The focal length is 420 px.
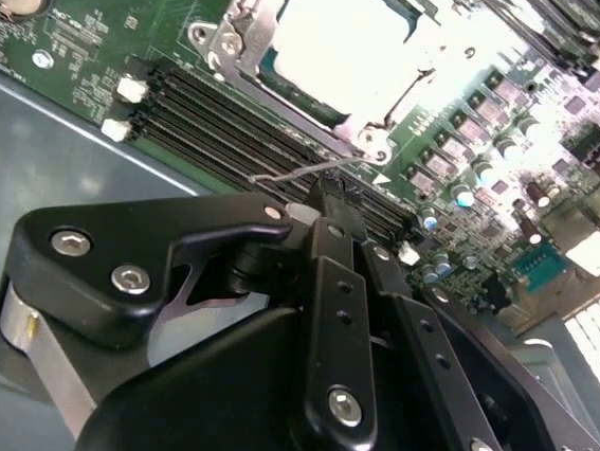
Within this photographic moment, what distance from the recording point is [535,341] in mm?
210

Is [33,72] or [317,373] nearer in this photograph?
[317,373]

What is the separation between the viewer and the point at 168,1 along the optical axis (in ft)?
0.536

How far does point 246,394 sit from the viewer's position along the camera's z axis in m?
0.065

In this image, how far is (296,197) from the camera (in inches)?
8.29

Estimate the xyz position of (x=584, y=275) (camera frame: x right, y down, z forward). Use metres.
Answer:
(0.140, 0.025, 0.204)

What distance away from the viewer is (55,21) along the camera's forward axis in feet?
0.555

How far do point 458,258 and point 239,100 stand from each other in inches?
5.62

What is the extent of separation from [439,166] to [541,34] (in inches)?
2.49

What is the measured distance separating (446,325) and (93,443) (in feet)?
0.273

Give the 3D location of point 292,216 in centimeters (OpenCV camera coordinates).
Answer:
(-0.2, -0.3, 12.6)

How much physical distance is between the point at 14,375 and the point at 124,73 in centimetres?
13.9

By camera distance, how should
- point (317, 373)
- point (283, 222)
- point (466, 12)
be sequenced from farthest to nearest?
point (466, 12) → point (283, 222) → point (317, 373)

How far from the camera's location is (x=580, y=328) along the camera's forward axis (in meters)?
0.195

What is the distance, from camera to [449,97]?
180 millimetres

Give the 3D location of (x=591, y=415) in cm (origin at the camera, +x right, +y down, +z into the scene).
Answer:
(12.1, 7.9, 17.2)

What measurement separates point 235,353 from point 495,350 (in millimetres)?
66

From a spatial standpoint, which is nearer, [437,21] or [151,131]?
[437,21]

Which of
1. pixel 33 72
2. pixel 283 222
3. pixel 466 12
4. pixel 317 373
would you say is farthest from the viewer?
pixel 33 72

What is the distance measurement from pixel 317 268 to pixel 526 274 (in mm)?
179

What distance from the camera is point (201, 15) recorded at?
166 mm

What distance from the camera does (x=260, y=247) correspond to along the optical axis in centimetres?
10.6
